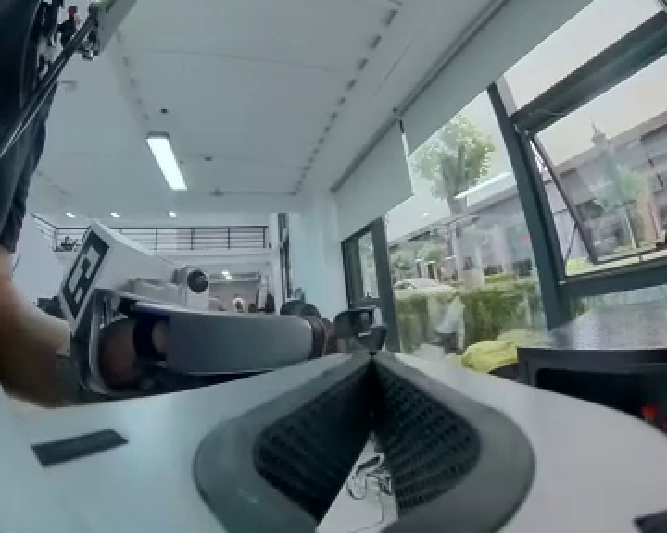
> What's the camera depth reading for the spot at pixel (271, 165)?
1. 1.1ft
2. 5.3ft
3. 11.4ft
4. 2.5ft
3
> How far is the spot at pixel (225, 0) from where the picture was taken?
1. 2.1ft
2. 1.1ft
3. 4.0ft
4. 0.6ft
3
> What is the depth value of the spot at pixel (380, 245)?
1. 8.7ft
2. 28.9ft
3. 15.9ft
1
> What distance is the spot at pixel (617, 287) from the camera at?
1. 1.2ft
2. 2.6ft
2
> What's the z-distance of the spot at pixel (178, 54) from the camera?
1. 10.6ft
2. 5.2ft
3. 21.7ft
2
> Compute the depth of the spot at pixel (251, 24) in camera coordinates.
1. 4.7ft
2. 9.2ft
1
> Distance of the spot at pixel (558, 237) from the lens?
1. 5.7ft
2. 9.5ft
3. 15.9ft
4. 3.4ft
4
